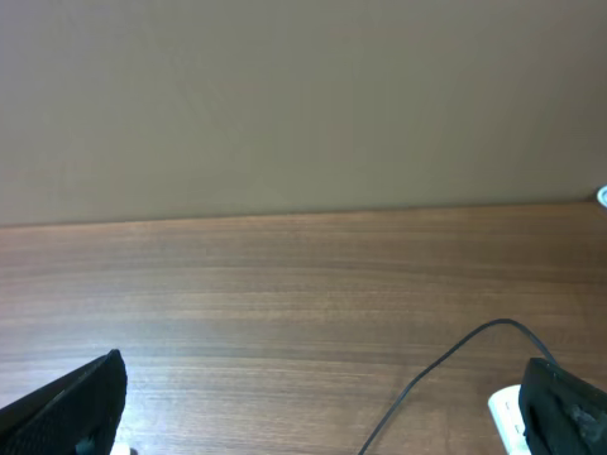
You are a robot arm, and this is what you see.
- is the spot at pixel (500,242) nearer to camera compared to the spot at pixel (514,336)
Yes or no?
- no
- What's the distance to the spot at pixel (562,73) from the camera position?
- 42.7 centimetres
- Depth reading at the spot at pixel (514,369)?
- 43.8 centimetres
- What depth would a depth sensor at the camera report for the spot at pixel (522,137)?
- 49.5 centimetres
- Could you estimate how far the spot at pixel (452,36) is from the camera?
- 40.8 centimetres
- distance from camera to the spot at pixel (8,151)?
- 59.5 centimetres
